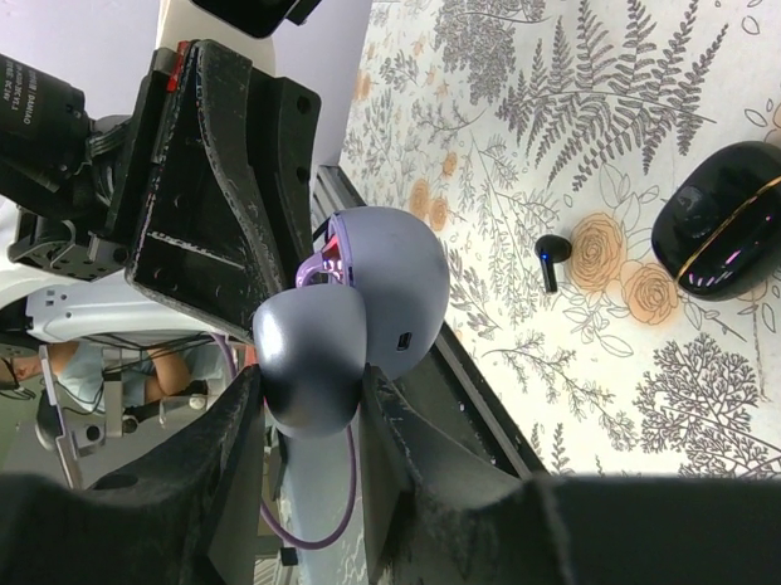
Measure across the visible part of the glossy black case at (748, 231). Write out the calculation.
Physical span ≈ 4.3 cm
Opposite edges: (696, 169), (778, 267)
Span in the image = √((778 - 696)² + (267 - 169)²) = 128 px
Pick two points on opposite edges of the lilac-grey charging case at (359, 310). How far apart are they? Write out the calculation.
Physical span ≈ 5.9 cm
Opposite edges: (274, 417), (426, 226)
Span in the image = √((426 - 274)² + (417 - 226)²) = 244 px
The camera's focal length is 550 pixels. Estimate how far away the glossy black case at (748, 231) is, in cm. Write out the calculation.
Distance from the camera = focal length × physical span / span in the image = 550 × 4.3 / 128 = 18.5 cm
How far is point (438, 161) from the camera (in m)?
0.44
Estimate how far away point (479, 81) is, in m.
0.38
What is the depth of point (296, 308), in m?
0.12
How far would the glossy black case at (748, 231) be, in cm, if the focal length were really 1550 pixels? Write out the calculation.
Distance from the camera = focal length × physical span / span in the image = 1550 × 4.3 / 128 = 52.1 cm
